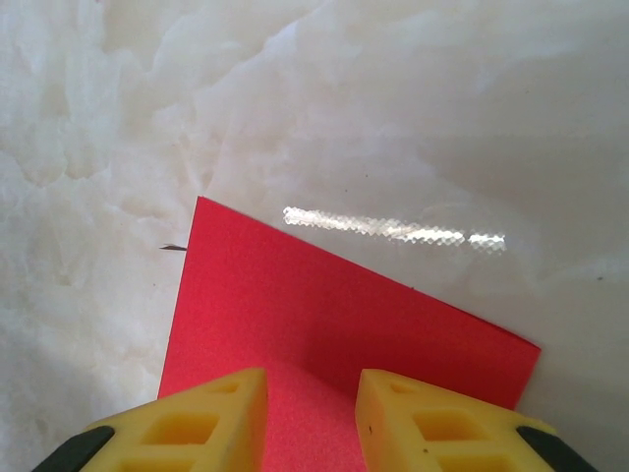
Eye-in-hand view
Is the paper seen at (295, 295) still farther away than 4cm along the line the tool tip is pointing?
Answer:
No
